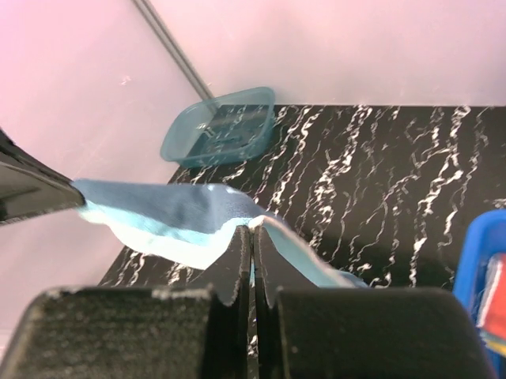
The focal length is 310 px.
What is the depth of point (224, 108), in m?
1.066
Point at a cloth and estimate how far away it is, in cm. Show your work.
Pixel: (491, 324)
Edge pixels: (491, 259), (491, 349)
Size in pixels = 349 − 259 = 90 px
Actual size ≈ 11.5 cm
Depth = focal length × actual size ÷ size in pixels = 310 × 11.5 ÷ 90 = 39.6 cm
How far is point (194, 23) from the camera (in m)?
0.822
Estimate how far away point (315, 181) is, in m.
0.719
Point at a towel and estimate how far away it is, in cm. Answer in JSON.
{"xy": [172, 233], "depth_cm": 18.7}
